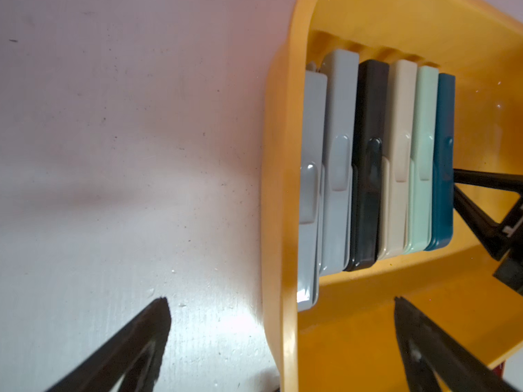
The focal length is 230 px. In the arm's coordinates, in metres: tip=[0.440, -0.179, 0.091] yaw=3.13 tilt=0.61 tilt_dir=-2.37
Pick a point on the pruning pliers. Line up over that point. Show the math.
Pruning pliers: at (368, 193)
Going straight down, the gripper lands at: (274, 307)
Gap right in the picture ≈ 0.089 m
Gap up in the picture ≈ 0.038 m
Picture right, in the arm's axes = (cos(yaw), sin(yaw)) = (cos(3.13), sin(3.13)) = (-1.000, 0.012)
Picture up, in the arm's axes = (-sin(yaw), cos(yaw)) = (-0.012, -1.000)
Move = gap right × picture right + gap up × picture up = 0.089 × (-1.000, 0.012) + 0.038 × (-0.012, -1.000) = (-0.089, -0.037) m
Target = tip + move = (0.440, -0.179) + (-0.089, -0.037) = (0.351, -0.216) m
Distance to move = √((-0.089)² + (-0.037)²) = 0.096 m
Lined up before moving (within 0.02 m)? 0.096 ≥ 0.02, so no
